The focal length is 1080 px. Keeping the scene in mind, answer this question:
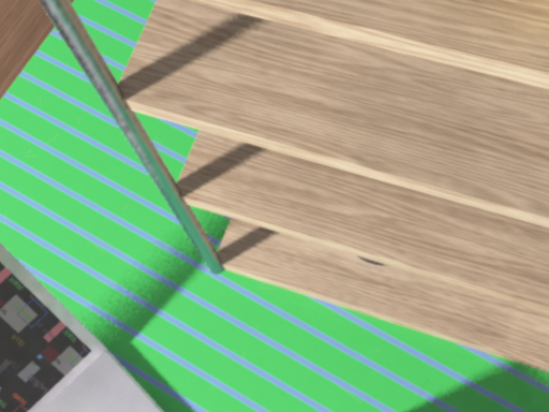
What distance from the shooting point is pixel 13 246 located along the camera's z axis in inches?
35.37

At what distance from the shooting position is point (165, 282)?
0.868 metres

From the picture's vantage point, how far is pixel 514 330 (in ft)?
2.629

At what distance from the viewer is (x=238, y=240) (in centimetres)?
85.8

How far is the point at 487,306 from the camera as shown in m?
0.811

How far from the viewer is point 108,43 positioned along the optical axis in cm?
95.7

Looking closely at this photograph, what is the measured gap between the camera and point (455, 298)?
816 mm

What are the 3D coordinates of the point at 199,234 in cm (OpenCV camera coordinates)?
(-5.4, 2.0, 78.4)

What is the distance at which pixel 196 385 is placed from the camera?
834mm

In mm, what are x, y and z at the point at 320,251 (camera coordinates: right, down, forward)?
(35, 35, 845)

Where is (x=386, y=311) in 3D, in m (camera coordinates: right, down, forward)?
(0.084, 0.079, 0.820)

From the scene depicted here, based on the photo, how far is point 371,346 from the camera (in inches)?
32.50
